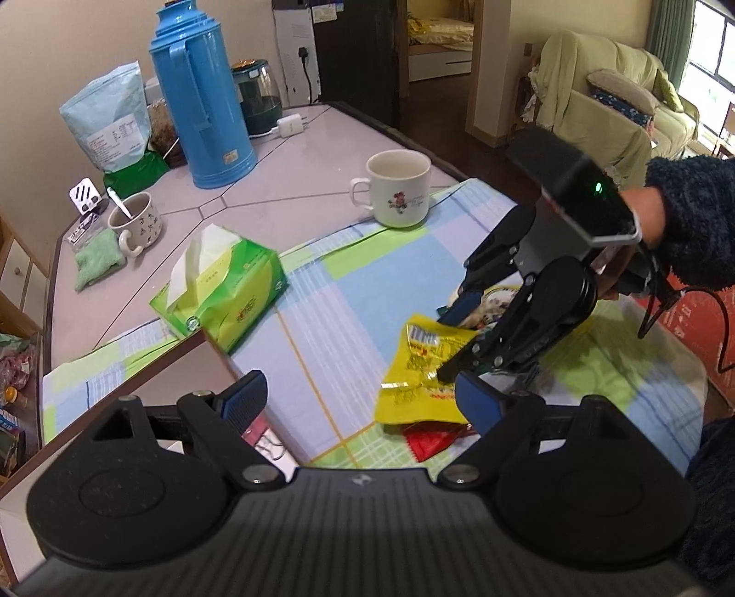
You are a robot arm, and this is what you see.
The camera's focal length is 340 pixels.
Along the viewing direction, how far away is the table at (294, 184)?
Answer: 548mm
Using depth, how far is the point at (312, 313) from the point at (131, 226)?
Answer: 324mm
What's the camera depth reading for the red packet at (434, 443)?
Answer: 274mm
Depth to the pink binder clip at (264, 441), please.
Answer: 292mm
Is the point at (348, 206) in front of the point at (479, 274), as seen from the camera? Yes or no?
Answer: no
